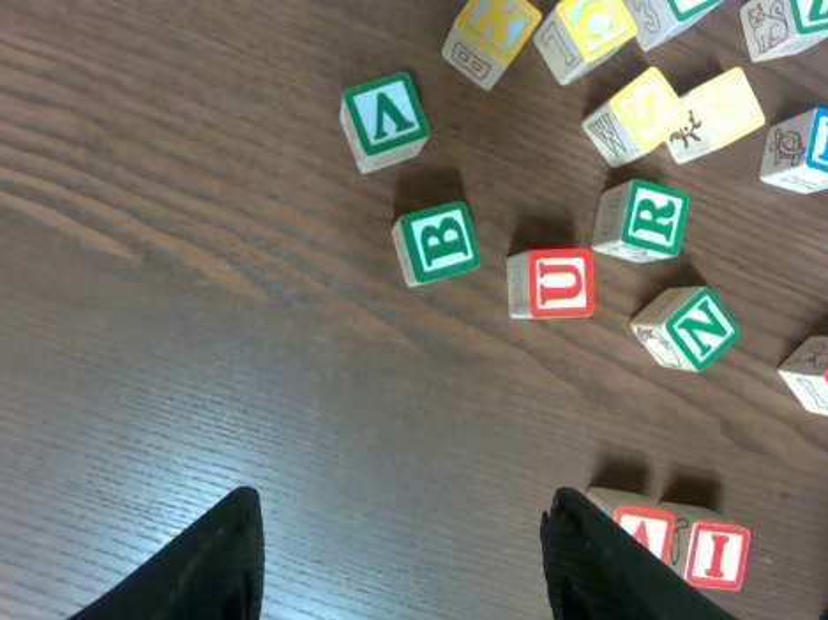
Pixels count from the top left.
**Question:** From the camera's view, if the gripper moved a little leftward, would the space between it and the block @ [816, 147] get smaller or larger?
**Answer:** larger

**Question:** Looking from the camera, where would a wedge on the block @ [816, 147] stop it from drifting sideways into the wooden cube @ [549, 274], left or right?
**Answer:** left

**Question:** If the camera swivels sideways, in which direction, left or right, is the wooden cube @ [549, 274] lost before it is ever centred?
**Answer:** left

